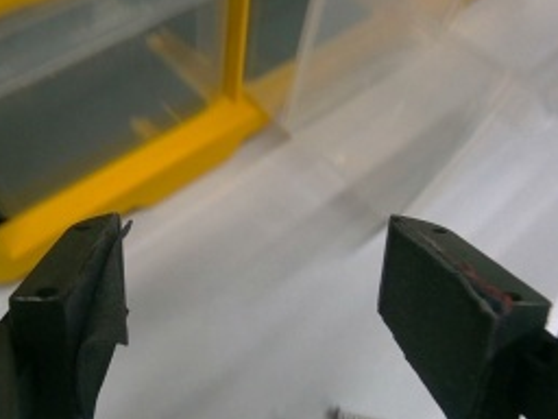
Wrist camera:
The depth of the point at (31, 110) is 14.9 centimetres.
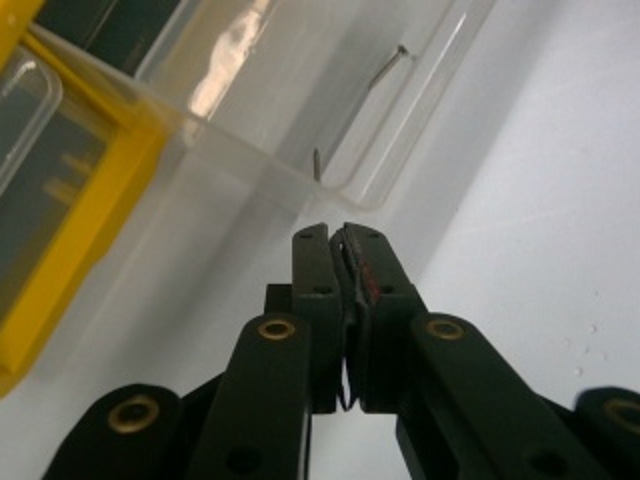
The depth of the point at (259, 21) is 22.8 centimetres.
